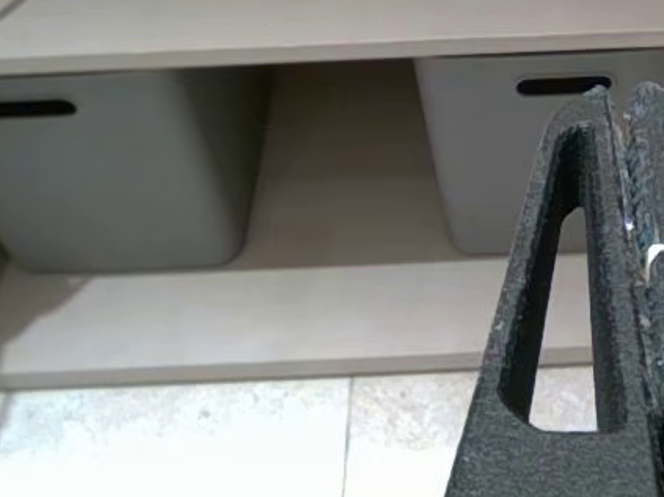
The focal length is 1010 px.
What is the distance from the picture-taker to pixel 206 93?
2.988 feet

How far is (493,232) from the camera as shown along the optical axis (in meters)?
0.97

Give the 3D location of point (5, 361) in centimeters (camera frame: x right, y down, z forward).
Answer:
(-29.7, 10.3, 103.5)

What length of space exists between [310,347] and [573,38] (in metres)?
0.46

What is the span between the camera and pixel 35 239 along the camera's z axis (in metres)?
1.03

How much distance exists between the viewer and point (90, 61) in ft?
2.27

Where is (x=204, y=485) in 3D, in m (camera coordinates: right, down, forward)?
(-0.106, 0.211, 0.962)

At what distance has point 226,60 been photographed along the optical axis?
26.82 inches

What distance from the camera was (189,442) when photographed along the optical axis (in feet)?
3.25

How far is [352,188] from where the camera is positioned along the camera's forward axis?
3.564ft

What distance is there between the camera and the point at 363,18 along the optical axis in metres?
0.67

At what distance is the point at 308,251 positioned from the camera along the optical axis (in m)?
1.05

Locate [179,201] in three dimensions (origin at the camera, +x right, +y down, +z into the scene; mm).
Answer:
(-133, -44, 964)
